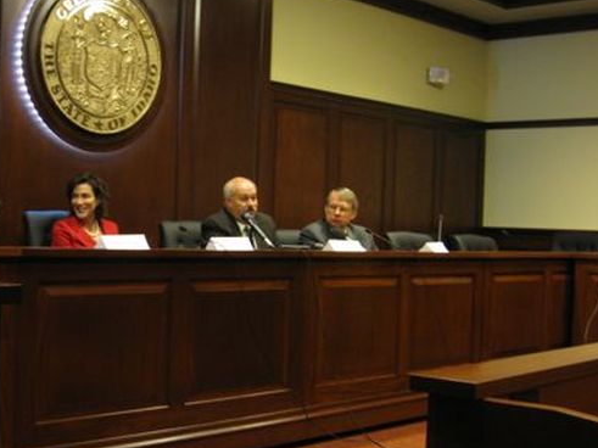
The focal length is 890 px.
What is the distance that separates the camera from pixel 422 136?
8.24 metres

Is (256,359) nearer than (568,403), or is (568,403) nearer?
(568,403)

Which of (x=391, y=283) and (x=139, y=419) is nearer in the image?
(x=139, y=419)

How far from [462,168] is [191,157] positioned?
3584 millimetres

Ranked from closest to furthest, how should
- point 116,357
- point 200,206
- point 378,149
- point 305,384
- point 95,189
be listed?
point 116,357 → point 305,384 → point 95,189 → point 200,206 → point 378,149

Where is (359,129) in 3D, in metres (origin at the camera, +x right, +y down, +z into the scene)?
(0.50, -0.79, 7.51)

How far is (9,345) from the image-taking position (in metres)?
2.85

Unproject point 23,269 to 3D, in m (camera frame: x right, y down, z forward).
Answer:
(-0.92, 0.15, 2.92)

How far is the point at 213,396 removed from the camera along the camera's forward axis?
3502 mm

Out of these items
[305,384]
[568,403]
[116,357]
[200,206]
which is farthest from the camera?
[200,206]

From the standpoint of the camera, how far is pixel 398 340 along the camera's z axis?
4.39 m

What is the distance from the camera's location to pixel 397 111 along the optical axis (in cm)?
790

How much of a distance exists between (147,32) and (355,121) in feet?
7.69

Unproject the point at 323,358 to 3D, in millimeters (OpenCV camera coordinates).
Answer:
(107, 598, 3976)

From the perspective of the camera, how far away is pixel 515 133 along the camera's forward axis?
29.0ft

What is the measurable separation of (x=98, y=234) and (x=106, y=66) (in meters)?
1.32

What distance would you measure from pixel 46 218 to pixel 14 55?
3.14ft

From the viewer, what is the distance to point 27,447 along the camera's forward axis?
290 cm

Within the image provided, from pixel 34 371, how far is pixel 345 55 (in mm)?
4946

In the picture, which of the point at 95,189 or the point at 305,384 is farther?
the point at 95,189

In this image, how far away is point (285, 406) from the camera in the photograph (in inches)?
149

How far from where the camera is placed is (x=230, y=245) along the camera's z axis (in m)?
3.94

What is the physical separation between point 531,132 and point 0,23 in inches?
216
